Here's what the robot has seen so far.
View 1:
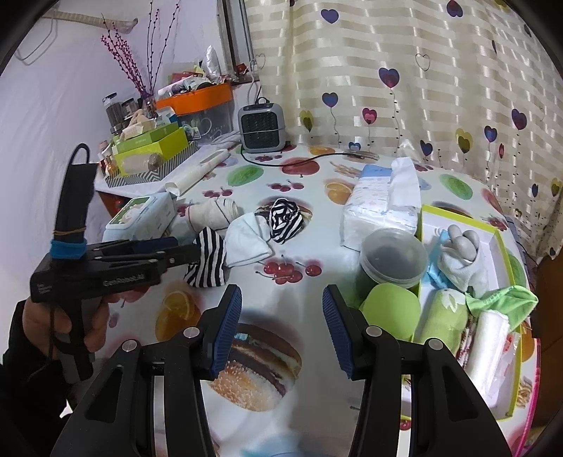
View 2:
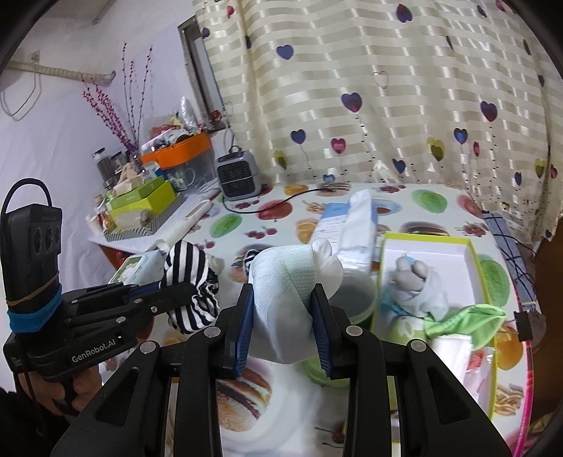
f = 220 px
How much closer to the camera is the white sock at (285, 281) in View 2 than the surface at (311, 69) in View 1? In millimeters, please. 377 mm.
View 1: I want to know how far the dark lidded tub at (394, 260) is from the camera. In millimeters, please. 177 mm.
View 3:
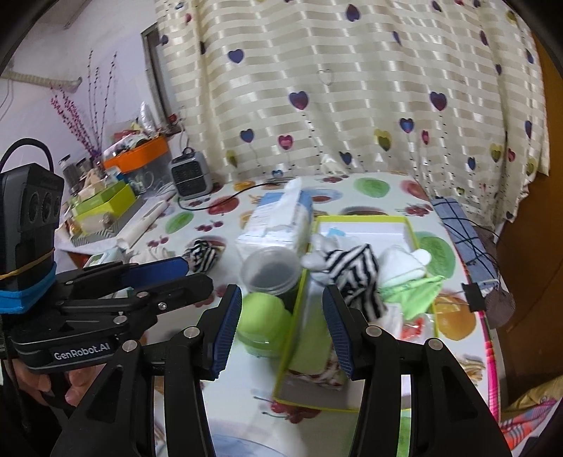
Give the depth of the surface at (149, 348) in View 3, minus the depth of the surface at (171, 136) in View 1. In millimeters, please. -513 mm.
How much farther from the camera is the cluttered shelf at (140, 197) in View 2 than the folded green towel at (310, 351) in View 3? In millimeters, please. 423 mm.
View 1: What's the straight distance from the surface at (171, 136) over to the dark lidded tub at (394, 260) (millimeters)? 697 mm.
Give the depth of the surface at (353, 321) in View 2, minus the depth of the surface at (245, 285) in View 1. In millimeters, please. -65 mm.
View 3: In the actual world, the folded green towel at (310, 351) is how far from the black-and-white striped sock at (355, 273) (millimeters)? 83 mm.
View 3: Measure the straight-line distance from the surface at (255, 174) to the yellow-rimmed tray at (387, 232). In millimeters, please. 503 mm.
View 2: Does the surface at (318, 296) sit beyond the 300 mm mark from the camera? No.
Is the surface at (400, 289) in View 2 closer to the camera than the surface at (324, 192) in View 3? Yes.
